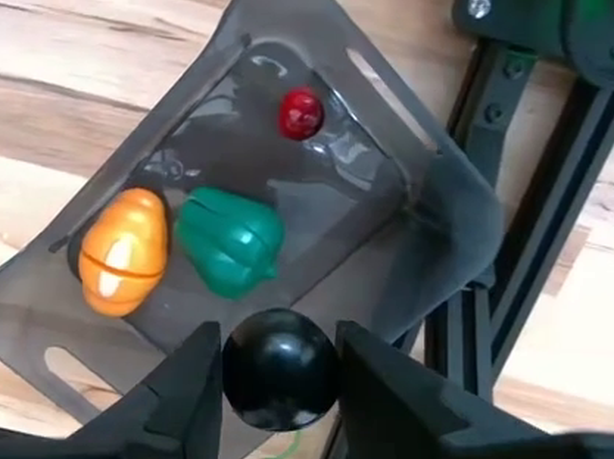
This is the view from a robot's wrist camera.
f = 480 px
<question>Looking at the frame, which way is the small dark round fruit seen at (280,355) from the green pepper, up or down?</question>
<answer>down</answer>
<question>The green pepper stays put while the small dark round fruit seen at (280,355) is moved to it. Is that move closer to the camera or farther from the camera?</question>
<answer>farther</answer>
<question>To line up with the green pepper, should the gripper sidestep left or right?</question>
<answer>left</answer>
